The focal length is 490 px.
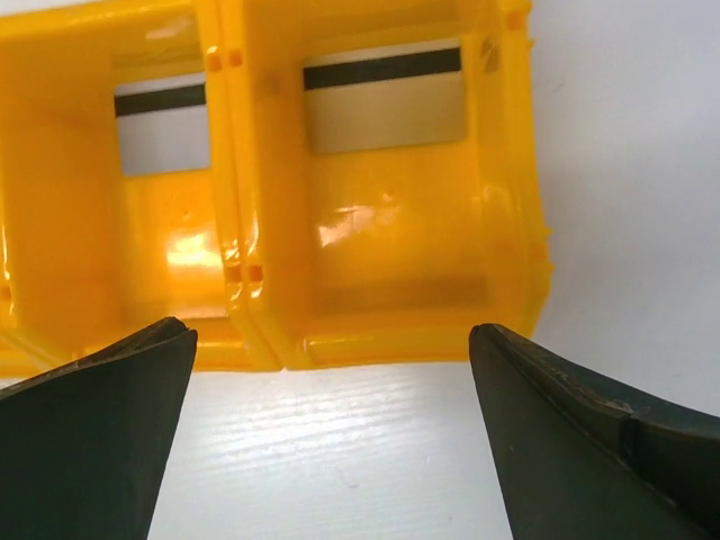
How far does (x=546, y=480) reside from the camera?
0.318 ft

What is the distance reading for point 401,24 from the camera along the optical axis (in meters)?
0.256

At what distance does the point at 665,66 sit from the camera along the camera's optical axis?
0.834 ft

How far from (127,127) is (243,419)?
7.44 inches

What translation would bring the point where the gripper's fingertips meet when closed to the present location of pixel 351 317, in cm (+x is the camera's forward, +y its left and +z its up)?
(11.3, -0.4, -0.8)

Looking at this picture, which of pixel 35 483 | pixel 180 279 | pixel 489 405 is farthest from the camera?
pixel 180 279

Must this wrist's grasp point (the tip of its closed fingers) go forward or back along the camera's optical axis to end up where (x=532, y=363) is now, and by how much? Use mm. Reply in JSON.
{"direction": "back", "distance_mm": 45}

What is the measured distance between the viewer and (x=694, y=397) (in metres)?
0.267

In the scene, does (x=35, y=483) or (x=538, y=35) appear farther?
(x=538, y=35)

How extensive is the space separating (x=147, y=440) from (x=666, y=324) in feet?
0.864

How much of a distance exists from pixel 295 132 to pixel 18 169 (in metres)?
0.133

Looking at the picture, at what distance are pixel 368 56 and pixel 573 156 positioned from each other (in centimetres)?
12.3

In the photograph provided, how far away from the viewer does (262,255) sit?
0.202 meters

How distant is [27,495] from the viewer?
67 millimetres

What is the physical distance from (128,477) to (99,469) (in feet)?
0.047

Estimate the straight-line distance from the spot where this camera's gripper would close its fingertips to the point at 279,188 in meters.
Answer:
0.099

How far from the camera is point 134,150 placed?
11.10 inches

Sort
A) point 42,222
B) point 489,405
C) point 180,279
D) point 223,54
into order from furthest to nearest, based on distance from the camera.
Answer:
point 180,279, point 42,222, point 223,54, point 489,405

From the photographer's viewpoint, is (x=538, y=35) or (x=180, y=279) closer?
(x=538, y=35)

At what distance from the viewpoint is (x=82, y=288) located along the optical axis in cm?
25.9

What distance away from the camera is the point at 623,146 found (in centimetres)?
26.0

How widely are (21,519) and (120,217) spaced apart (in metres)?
0.248

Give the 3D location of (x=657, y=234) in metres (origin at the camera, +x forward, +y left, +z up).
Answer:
(0.262, -0.157, 0.019)

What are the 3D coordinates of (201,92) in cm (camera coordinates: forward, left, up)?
(27.5, 9.2, 10.3)

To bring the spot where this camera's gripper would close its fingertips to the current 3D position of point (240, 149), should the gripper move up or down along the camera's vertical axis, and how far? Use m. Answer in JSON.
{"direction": "up", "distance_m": 0.068}

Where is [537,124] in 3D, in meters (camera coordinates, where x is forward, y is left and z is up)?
(0.263, -0.094, 0.078)

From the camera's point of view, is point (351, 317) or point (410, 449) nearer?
point (351, 317)
